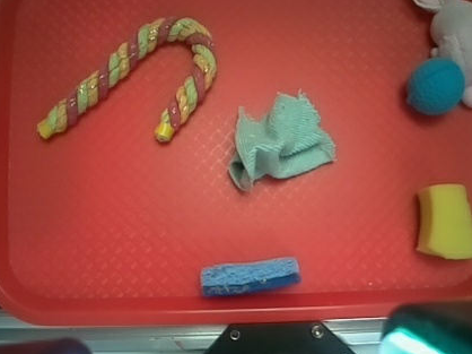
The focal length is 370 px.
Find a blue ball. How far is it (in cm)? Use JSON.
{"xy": [436, 87], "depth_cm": 26.0}
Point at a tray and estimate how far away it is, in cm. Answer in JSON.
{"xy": [102, 221], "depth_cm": 28.7}
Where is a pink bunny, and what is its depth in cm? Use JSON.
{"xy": [459, 34], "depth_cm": 26.7}
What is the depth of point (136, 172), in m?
0.289
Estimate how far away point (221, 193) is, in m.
0.289
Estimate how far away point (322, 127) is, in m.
0.292
